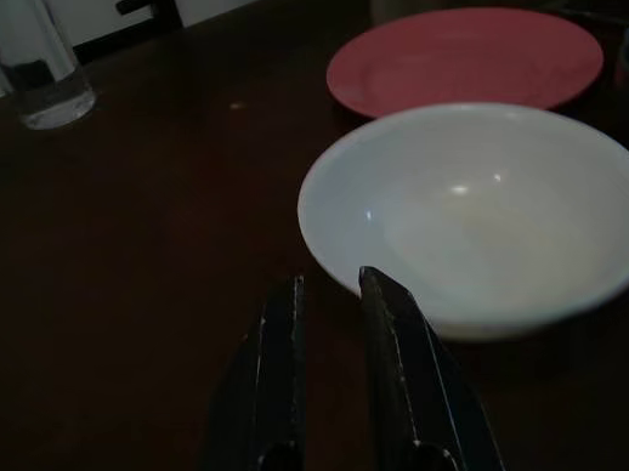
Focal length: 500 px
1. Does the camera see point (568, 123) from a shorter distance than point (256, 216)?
Yes
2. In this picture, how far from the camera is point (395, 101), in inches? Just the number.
15.6
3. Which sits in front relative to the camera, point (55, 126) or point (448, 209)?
point (448, 209)
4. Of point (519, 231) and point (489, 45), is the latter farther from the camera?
Yes
